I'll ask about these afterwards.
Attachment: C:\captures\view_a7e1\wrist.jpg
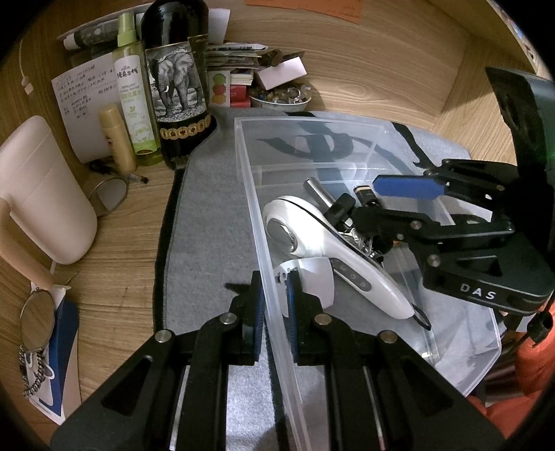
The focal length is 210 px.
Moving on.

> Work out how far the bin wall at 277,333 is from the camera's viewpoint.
8.8 centimetres.
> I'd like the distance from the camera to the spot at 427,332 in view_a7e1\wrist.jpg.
14.9 centimetres.
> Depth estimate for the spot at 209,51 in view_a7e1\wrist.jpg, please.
19.3 centimetres.
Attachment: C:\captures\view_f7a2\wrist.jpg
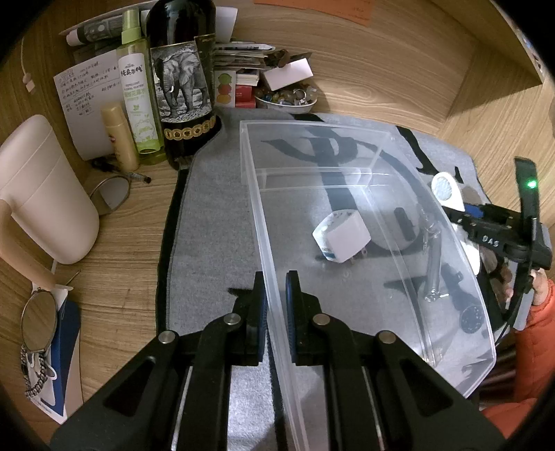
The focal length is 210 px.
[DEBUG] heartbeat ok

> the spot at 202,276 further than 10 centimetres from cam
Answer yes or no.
Yes.
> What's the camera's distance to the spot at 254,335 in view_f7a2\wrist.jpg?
7.2 centimetres.
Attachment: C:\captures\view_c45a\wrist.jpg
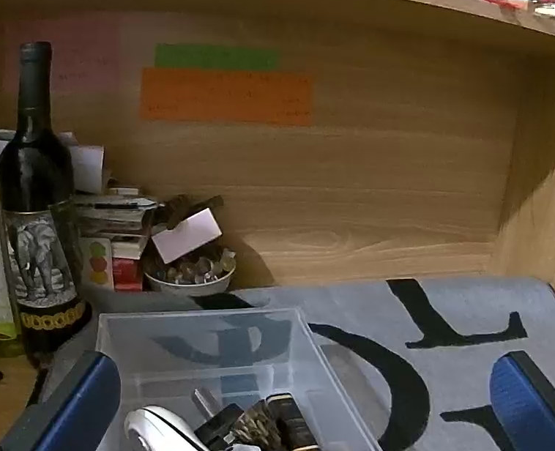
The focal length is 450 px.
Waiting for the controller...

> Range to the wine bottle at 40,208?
33.2 centimetres.
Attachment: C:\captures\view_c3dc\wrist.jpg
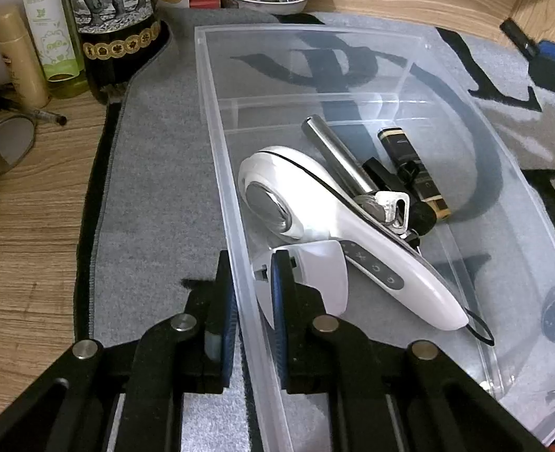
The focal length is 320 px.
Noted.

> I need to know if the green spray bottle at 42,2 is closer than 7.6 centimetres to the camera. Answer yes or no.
No.
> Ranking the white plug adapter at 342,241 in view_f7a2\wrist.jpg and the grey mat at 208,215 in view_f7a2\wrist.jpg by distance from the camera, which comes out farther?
The grey mat.
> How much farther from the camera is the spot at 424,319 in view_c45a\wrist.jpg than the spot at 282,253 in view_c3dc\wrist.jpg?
38.3 centimetres.
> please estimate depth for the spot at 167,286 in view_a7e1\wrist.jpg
15.7 centimetres.
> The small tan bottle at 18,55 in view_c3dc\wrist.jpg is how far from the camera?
17.0 centimetres.
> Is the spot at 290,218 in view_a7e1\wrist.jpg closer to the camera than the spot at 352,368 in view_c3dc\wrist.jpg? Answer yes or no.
No.
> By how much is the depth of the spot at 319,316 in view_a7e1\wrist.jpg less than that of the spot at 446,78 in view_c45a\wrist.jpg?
48.5 centimetres.
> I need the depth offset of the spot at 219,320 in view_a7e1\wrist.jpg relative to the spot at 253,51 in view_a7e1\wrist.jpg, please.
-13.3 centimetres.
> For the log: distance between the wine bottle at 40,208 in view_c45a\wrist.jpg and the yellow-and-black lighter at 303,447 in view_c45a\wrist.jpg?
27.6 centimetres.
